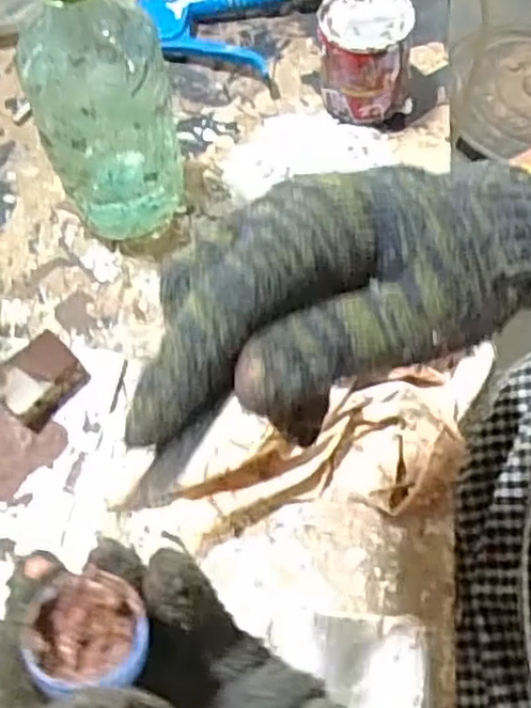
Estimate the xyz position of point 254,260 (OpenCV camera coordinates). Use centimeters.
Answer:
(-0.3, -2.7, 22.4)

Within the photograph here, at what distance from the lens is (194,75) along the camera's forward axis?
61.3cm

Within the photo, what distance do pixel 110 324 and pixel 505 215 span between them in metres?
0.324

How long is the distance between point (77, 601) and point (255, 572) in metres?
0.230

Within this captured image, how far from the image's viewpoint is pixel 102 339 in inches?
20.26

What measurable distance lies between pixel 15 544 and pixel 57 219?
0.226m

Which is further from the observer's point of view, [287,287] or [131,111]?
[131,111]

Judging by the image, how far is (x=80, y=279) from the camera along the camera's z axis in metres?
0.536

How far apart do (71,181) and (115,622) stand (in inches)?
12.95

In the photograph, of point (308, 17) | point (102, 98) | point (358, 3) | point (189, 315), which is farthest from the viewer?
point (308, 17)

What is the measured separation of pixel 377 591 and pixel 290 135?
12.87 inches

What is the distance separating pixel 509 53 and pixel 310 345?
5.919 ft

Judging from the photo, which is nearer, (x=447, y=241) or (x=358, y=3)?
(x=447, y=241)

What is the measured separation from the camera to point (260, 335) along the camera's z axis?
22.2 cm

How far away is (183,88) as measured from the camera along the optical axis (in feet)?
1.997

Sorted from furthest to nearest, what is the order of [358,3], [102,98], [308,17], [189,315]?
[308,17]
[358,3]
[102,98]
[189,315]

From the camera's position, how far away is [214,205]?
55.6cm

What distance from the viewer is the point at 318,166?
0.572 metres

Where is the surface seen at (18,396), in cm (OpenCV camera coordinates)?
(-14.6, 2.4, 47.3)

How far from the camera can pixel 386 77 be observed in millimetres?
537

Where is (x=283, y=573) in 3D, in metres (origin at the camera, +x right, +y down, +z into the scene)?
(0.010, 0.120, 0.451)

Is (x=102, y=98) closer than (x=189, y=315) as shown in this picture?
No

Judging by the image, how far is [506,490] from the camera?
1.669 feet
